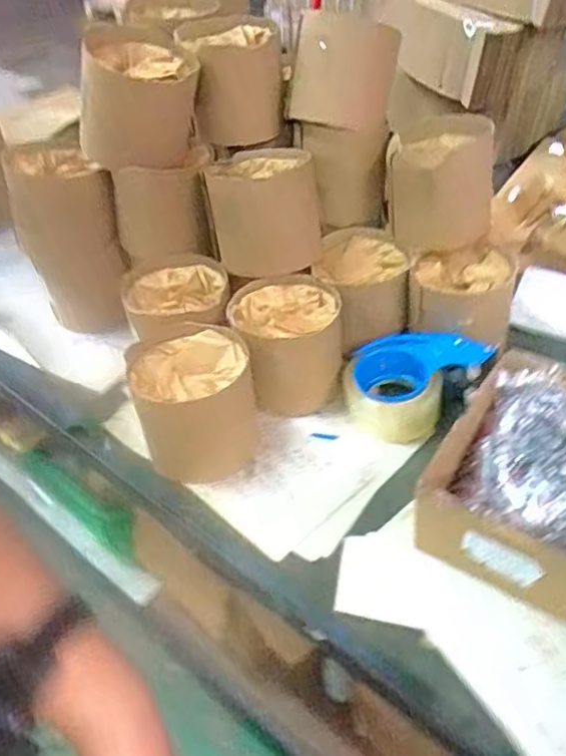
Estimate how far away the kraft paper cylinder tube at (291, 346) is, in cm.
72.0
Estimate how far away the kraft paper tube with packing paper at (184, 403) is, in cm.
65.7
